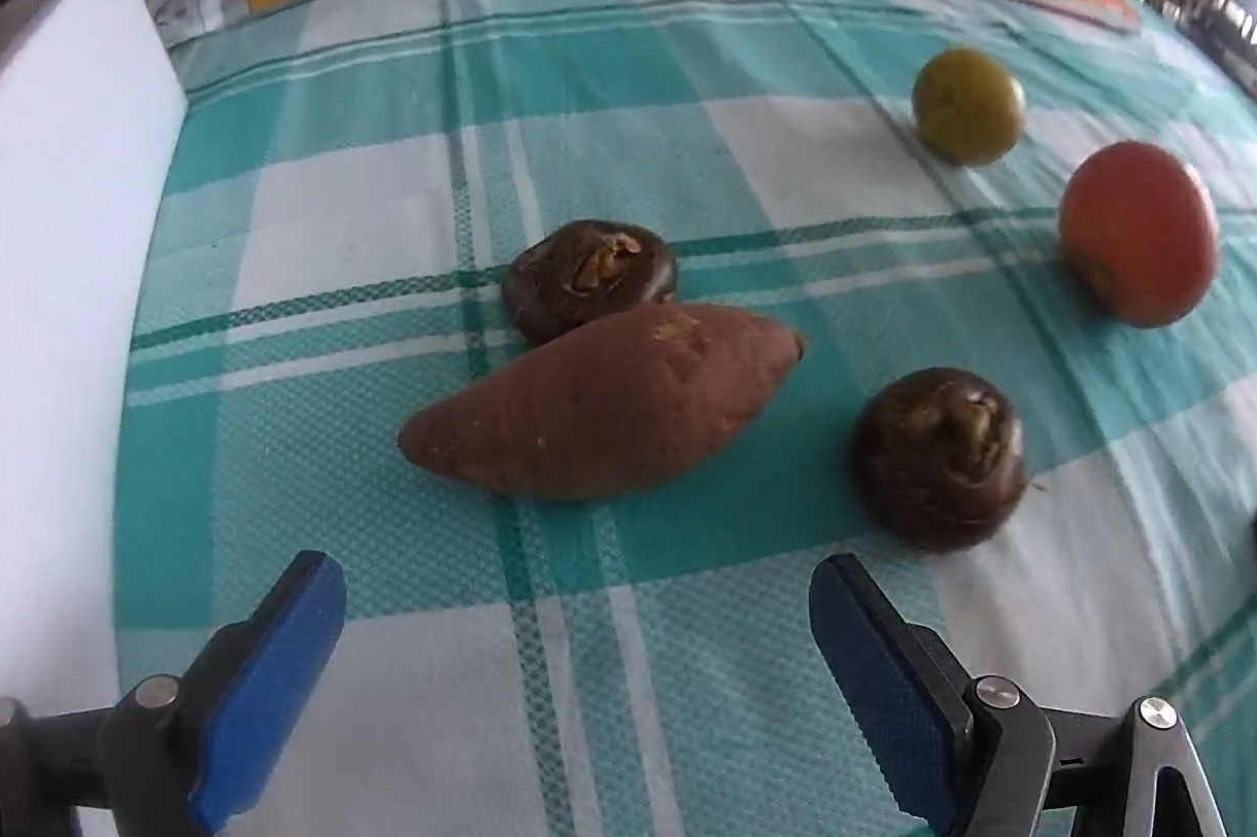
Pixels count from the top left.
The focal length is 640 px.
<question>Taking error as where the robot ended minus where it should be, in image x increasing rightward: if it should be at the green-yellow fruit at pixel column 970, row 105 but ended at the brown sweet potato, is the error negative or positive?
A. negative
B. positive</question>
<answer>A</answer>
<question>A person stands across from the camera looking straight at it. To that person, is the brown sweet potato on the left or right side of the green-yellow fruit at pixel column 970, row 105?
A. right
B. left</question>
<answer>A</answer>
<question>Would an on-camera flash light the green-yellow fruit at pixel column 970, row 105 less strongly than the brown sweet potato?
A. yes
B. no</question>
<answer>A</answer>
<question>If a lamp at the camera lit two equally pale objects, which would get more light, the green-yellow fruit at pixel column 970, row 105 or the brown sweet potato?
A. the brown sweet potato
B. the green-yellow fruit</question>
<answer>A</answer>
